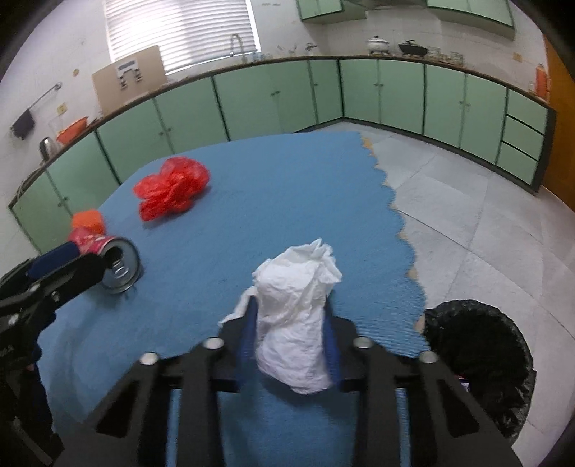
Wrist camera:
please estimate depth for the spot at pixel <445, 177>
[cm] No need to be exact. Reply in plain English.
The depth of the spot at pixel <445, 177> is 110 centimetres.
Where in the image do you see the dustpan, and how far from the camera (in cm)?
I can't tell, because I don't see any dustpan.
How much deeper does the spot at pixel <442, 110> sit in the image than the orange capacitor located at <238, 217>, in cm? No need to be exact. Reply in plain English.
No orange capacitor in view, so I can't say.
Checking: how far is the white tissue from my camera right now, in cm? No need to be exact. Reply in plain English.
The range from the camera to the white tissue is 10 centimetres.
